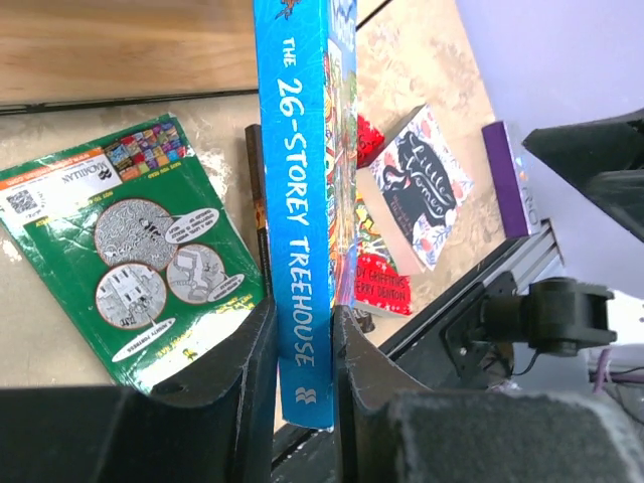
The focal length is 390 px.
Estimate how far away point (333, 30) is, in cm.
11.9
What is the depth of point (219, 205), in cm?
31.3
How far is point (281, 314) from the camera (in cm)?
13.4
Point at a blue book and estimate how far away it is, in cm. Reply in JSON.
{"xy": [305, 37], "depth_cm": 10.5}
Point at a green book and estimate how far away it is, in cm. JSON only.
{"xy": [117, 218], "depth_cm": 26.9}
